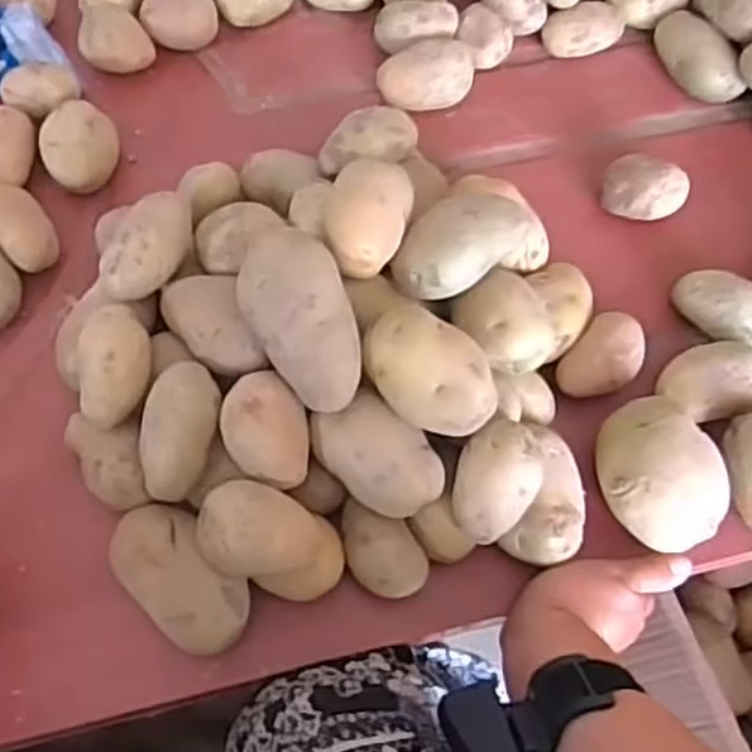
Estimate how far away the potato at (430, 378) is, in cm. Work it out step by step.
Endpoints: (377, 318), (483, 426)
True span ≈ 8.7 cm
Span in the image = √((483 - 377)² + (426 - 318)²) = 151 px
Focal length ≈ 850 px
Distance = focal length × true span / span in the image = 850 × 8.7 / 151 = 49.0 cm
